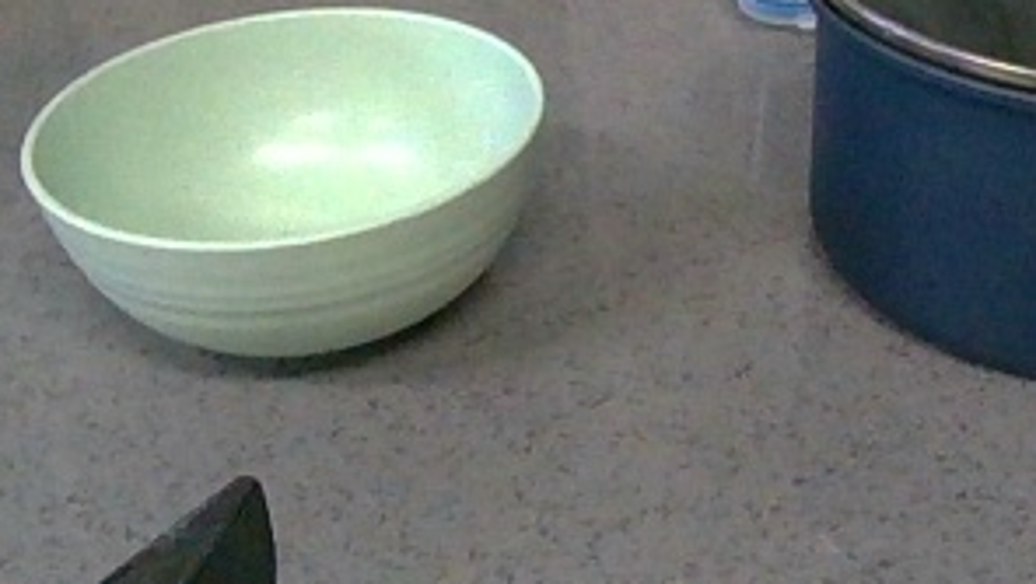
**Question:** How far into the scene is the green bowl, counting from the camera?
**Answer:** Around 42.3 cm.

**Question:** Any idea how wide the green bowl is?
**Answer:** Around 12.2 cm.

